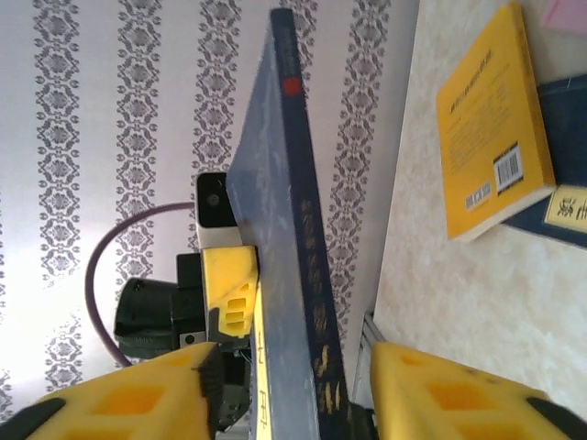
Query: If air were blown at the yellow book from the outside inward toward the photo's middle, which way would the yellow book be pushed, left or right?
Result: left
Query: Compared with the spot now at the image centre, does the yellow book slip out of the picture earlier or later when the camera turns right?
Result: later
